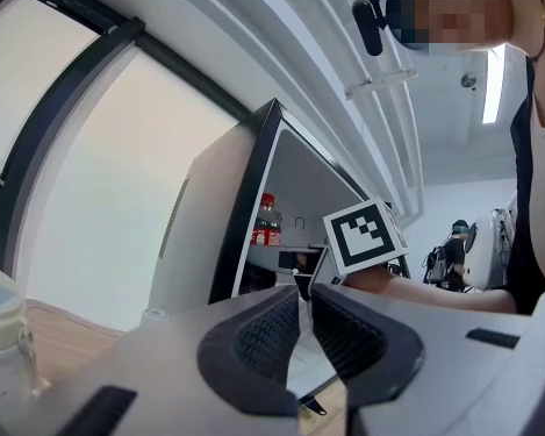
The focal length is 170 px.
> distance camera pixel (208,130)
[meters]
0.859 m
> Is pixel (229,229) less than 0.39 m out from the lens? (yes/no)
yes
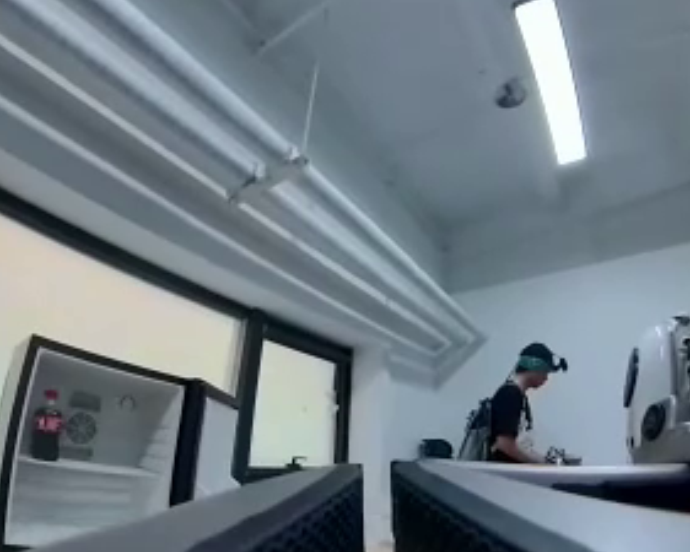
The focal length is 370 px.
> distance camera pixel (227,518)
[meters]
0.073 m
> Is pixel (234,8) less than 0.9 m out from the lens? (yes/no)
no
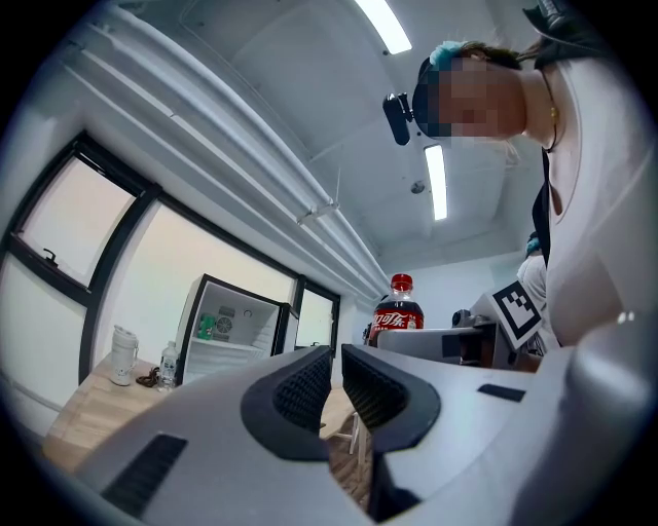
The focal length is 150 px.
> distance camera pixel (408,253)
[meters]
3.363 m
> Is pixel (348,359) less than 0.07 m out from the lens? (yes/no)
no
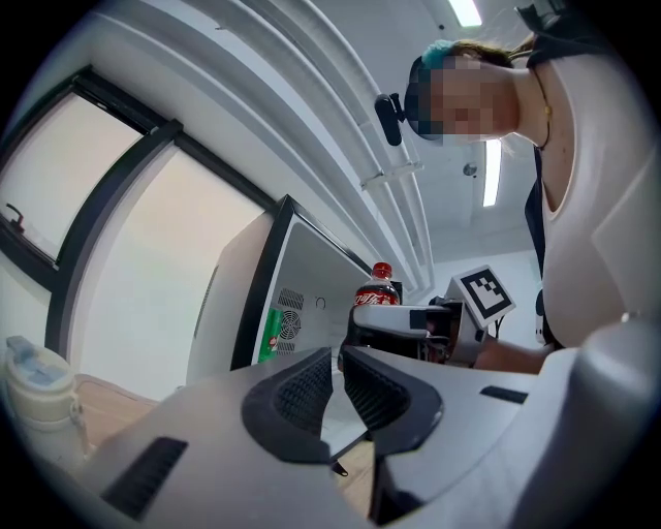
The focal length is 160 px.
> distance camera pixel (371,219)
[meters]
1.370 m
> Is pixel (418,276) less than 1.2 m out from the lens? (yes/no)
no
